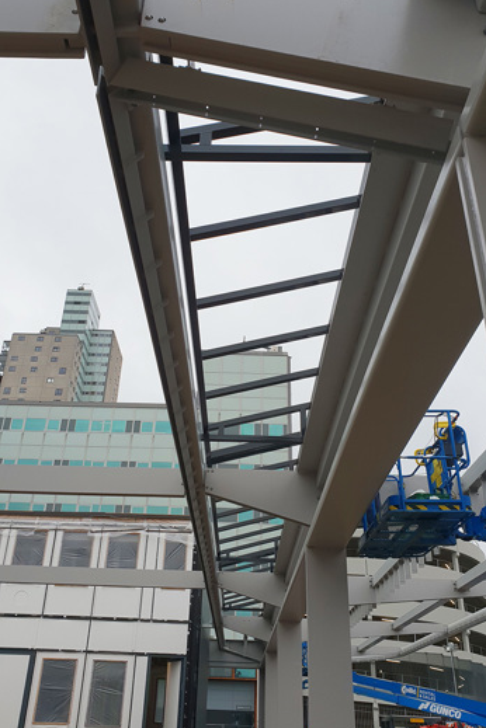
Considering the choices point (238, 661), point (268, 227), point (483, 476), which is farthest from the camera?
point (238, 661)

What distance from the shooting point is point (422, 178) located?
3.84 metres

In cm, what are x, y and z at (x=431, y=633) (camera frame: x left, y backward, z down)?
(-521, -1857, 744)

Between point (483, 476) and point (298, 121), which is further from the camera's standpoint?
point (483, 476)

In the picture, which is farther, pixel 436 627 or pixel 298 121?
pixel 436 627

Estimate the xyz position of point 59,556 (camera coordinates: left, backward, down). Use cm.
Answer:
(607, -2227, 637)

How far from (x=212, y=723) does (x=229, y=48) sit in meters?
30.5

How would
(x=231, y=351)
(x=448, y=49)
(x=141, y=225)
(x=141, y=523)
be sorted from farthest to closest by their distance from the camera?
(x=141, y=523) → (x=231, y=351) → (x=141, y=225) → (x=448, y=49)

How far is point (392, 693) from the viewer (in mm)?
18079

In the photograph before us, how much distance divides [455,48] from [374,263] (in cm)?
223

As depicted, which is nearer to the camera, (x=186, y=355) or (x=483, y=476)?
(x=186, y=355)

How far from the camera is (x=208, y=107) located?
3.17 metres

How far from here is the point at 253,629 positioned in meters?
20.6

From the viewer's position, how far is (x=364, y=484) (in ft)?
21.3

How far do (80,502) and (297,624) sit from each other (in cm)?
1192

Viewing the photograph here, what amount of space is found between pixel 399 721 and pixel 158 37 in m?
38.6

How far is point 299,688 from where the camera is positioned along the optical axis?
629 inches

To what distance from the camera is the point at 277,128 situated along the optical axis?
3.20 metres

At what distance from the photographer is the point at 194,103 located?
317 centimetres

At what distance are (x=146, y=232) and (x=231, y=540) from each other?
1046 centimetres

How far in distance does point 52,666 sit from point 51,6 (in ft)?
70.0

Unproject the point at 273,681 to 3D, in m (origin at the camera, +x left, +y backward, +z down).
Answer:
(-0.91, -20.31, 9.55)

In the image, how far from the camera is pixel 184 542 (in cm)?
2243
